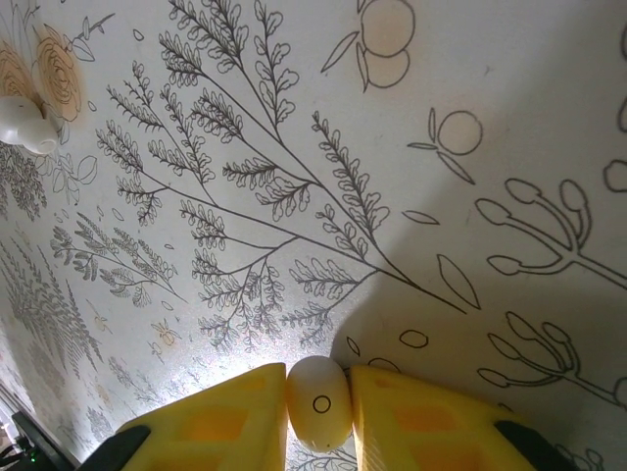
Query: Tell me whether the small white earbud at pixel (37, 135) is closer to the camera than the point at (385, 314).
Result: No.
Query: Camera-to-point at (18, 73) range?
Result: 5.7 inches.
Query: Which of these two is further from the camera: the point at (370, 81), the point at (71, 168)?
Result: The point at (71, 168).
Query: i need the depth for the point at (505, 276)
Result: 2.5 inches.
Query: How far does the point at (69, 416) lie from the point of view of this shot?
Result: 12.4 inches.
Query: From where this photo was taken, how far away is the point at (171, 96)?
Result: 3.8 inches.
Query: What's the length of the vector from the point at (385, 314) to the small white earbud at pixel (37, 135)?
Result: 5.4 inches.
